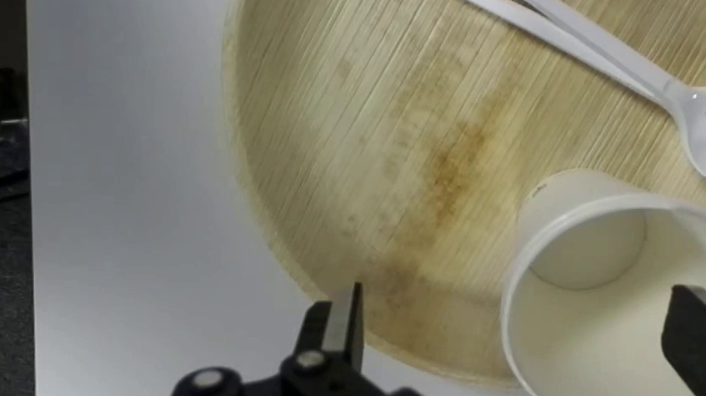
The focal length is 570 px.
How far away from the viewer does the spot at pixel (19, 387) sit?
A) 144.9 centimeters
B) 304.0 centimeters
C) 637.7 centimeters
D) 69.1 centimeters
A) 144.9 centimeters
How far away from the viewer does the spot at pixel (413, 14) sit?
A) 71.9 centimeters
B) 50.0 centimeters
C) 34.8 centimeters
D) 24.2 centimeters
D) 24.2 centimeters
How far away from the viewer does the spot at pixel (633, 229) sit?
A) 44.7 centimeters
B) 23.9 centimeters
B) 23.9 centimeters
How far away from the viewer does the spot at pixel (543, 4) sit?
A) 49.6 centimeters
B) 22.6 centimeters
B) 22.6 centimeters
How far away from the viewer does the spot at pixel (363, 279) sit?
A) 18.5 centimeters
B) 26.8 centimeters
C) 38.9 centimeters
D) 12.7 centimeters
B) 26.8 centimeters
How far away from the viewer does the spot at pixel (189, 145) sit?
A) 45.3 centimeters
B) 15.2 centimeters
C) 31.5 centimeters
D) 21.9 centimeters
C) 31.5 centimeters
